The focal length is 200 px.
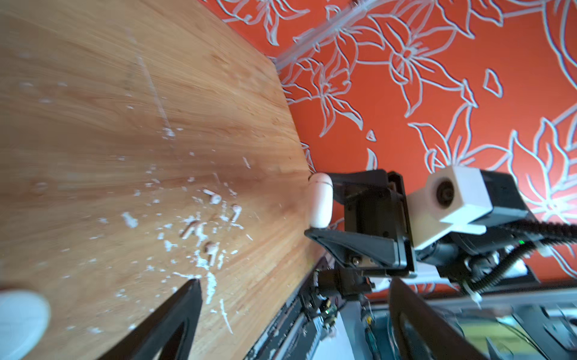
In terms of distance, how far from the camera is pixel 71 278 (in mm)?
187

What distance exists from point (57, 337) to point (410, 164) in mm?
845

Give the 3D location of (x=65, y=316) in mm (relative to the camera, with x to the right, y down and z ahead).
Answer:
(-200, 117, 177)

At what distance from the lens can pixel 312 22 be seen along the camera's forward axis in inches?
30.16

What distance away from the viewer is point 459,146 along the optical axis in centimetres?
65.9

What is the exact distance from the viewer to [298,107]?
89.6 centimetres

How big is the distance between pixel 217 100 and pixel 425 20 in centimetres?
72.8

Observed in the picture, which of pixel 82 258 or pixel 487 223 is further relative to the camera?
pixel 82 258

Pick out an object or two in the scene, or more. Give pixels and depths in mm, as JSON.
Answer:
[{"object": "earbuds", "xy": [236, 211], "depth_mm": 386}]

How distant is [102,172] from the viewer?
0.23 m

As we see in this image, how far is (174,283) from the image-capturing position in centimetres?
25.8

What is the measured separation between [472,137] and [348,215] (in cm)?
66.0

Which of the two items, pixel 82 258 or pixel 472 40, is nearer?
pixel 82 258

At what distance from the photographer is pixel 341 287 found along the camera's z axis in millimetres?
502

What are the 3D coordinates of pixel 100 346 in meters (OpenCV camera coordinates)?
(-0.180, 0.152, 0.189)

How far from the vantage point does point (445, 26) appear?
0.65m

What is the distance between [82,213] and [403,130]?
2.698ft
